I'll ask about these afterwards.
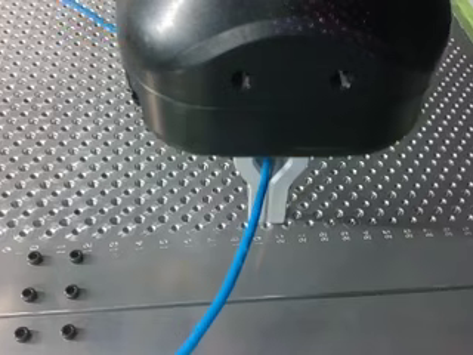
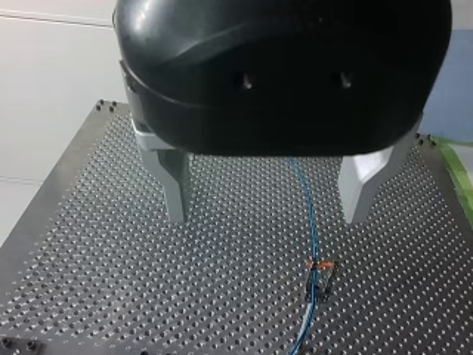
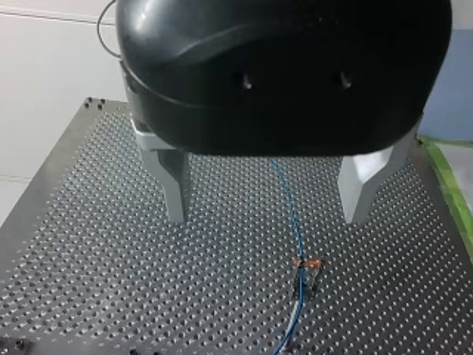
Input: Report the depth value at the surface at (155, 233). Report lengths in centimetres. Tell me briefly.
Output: 74.8 centimeters from the camera.
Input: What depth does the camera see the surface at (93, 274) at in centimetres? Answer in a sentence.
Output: The depth is 66.3 centimeters.
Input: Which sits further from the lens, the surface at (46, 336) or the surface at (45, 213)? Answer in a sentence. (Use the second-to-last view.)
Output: That would be the surface at (45, 213).
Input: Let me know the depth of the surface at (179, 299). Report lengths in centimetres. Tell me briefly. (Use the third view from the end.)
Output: Around 33.9 centimeters.
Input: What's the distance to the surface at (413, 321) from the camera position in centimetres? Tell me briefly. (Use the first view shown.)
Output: Depth: 35.2 centimeters.
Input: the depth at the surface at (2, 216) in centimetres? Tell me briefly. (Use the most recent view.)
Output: Roughly 170.8 centimeters from the viewpoint.
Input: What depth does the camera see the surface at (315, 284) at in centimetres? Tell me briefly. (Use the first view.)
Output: About 36.2 centimeters.
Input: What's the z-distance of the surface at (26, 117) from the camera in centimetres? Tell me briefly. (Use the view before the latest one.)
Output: Somewhere near 170.2 centimeters.
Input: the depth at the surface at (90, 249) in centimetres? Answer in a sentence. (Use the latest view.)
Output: I'd estimate 70.3 centimeters.
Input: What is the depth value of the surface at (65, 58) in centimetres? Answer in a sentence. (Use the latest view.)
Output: I'd estimate 154.6 centimeters.
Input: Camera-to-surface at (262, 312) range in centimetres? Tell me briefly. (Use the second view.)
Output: About 63.5 centimeters.
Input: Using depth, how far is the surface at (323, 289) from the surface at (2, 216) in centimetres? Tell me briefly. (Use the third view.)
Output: Roughly 144.8 centimeters in a straight line.
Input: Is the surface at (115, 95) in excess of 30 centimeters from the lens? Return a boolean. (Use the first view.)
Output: true
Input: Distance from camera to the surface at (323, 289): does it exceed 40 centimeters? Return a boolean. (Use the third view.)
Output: true
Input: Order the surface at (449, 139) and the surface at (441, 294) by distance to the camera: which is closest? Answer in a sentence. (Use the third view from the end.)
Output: It looks like the surface at (441, 294) is nearer.
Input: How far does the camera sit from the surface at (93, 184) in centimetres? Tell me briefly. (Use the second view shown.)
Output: Roughly 83.7 centimeters.
